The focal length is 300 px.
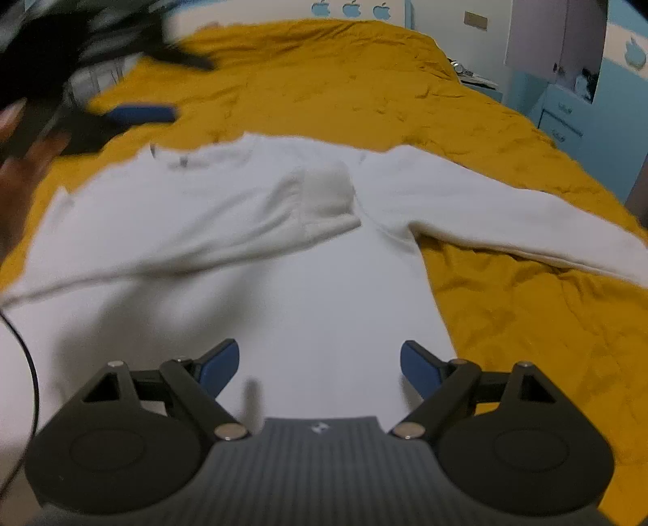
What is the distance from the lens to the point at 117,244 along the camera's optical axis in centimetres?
28.3

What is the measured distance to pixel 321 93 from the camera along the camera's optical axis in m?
0.66

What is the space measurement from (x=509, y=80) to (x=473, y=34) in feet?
1.31

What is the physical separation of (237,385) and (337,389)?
6.4 centimetres

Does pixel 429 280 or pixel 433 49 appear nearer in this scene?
pixel 429 280

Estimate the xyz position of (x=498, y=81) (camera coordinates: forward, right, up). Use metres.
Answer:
(1.410, 1.142, 1.235)

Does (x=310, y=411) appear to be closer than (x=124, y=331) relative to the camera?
Yes

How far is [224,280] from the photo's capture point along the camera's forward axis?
0.25m

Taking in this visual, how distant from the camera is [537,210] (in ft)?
1.00

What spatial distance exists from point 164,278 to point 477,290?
0.919 ft

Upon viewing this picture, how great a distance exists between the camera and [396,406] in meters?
0.17

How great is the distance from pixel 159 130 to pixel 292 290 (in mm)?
590

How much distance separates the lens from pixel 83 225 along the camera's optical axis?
0.31 metres

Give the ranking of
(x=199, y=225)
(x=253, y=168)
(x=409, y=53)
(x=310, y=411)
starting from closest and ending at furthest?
(x=310, y=411), (x=199, y=225), (x=253, y=168), (x=409, y=53)

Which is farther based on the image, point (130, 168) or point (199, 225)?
point (130, 168)

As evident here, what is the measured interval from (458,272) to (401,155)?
21.4 centimetres

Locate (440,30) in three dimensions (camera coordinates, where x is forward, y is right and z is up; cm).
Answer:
(124.3, 69.2, 142.5)

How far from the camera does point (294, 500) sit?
40 mm

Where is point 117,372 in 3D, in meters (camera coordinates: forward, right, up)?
(0.073, -0.063, -0.031)

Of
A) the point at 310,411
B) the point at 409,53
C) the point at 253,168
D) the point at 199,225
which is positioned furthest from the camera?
the point at 409,53

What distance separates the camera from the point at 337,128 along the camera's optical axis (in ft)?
1.56

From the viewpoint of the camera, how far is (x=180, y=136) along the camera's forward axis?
0.51 meters

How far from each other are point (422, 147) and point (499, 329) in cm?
33.6
